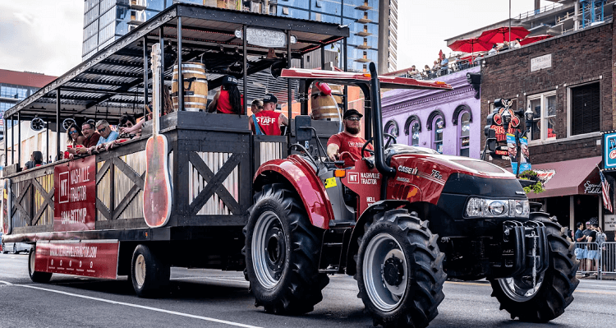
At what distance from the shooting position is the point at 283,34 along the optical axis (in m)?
11.9

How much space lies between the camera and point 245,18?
1140cm

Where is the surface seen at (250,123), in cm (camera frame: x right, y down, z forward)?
(-80, -56, 1109)

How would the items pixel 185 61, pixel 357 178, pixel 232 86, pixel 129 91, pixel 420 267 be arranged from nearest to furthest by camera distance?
pixel 420 267 < pixel 357 178 < pixel 232 86 < pixel 185 61 < pixel 129 91

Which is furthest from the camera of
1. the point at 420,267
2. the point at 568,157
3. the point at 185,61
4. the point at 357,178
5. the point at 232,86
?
the point at 568,157

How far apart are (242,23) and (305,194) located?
3.86 m

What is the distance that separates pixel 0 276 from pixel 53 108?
4.04 metres

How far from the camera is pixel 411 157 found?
7.69 m

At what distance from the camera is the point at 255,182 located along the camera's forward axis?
9711mm

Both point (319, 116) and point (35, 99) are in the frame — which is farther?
point (35, 99)

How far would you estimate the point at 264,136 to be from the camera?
1084 centimetres

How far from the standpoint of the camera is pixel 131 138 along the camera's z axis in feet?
39.9

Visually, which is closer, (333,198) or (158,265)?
(333,198)

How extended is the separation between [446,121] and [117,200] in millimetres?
22760

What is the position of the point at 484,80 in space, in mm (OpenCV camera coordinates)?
(6984, -3288, 31422)

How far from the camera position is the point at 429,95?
3397 centimetres

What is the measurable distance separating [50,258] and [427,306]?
401 inches

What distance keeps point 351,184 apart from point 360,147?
2.95ft

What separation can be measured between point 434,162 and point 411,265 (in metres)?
1.20

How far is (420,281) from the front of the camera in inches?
258

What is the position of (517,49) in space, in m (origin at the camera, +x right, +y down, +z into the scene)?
(7.95, -4.34, 30.14)

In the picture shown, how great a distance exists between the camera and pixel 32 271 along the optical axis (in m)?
16.2
